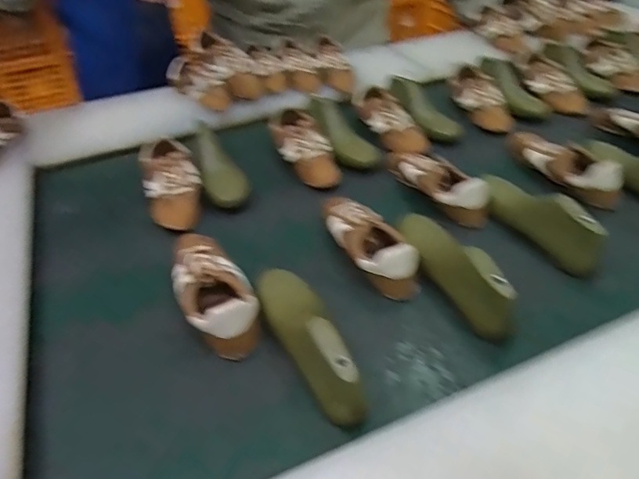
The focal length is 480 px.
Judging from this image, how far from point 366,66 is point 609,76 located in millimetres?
675

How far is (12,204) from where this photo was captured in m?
0.944

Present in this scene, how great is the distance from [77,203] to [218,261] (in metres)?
0.357

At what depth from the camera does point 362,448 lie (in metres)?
0.512

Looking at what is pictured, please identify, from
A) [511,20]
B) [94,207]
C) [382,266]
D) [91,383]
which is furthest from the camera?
[511,20]

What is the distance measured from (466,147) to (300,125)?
412 mm

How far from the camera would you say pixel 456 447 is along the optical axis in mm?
503

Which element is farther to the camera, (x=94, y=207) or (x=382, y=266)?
(x=94, y=207)

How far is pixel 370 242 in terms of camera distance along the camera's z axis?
0.762m

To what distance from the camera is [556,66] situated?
50.27 inches

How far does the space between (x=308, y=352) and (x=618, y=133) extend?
927 millimetres

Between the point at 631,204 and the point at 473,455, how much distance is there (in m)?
0.673

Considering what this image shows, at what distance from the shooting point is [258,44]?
135.1cm

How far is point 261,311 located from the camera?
68.5 centimetres

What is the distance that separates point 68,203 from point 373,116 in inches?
26.50

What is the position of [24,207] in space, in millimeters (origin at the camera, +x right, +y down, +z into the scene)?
(-593, -65, 958)

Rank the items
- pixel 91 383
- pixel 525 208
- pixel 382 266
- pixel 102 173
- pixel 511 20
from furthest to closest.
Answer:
pixel 511 20 → pixel 102 173 → pixel 525 208 → pixel 382 266 → pixel 91 383

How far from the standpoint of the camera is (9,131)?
101.7cm

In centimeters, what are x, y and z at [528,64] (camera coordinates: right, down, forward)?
(56.7, -47.4, 128.9)

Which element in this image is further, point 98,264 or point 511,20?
point 511,20

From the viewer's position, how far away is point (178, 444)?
0.586 meters

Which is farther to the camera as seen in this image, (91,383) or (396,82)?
(396,82)

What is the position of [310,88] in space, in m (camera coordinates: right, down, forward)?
(-0.024, -0.397, 1.247)
